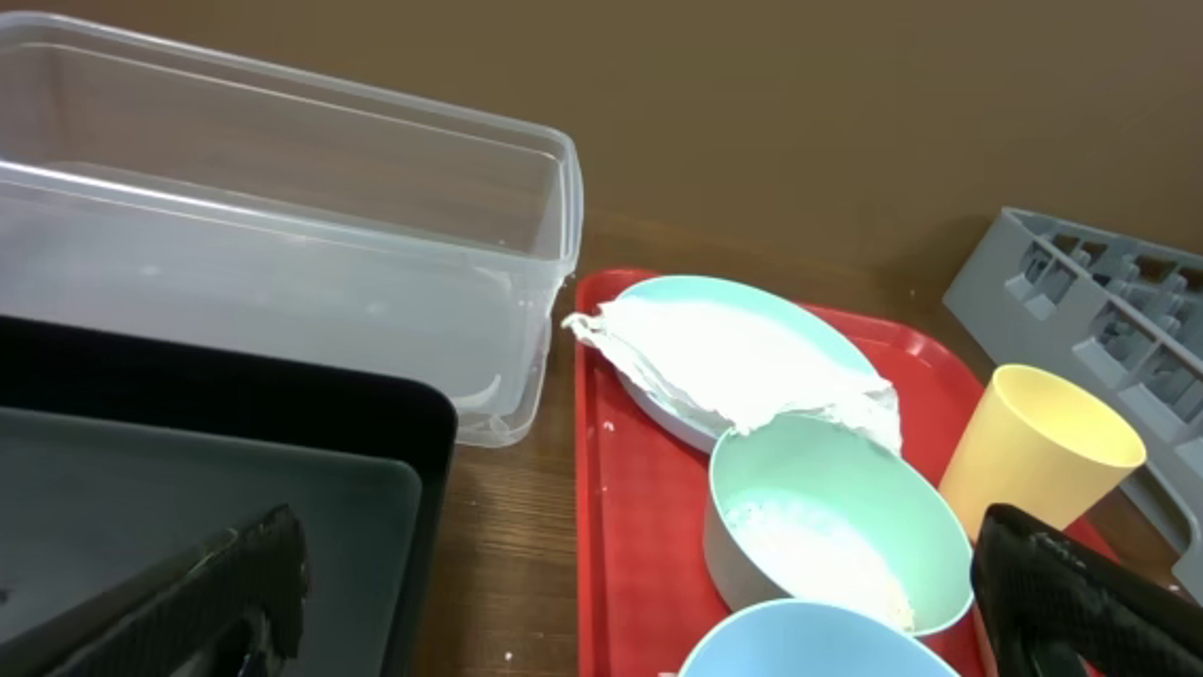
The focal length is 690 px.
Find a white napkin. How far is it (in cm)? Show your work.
Location: (709, 357)
Edges: (569, 318), (899, 429)
Apparent span = sqrt((899 - 569)**2 + (429 - 318)**2) = 348 px
Actual span ~ 20.5 cm
Depth = focal length * actual span / apparent span = 690 * 20.5 / 348 = 40.6 cm
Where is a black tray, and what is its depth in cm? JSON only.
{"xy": [143, 440], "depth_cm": 28.3}
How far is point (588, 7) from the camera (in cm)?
52.3
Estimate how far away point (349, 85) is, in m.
0.416
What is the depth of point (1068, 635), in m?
0.076
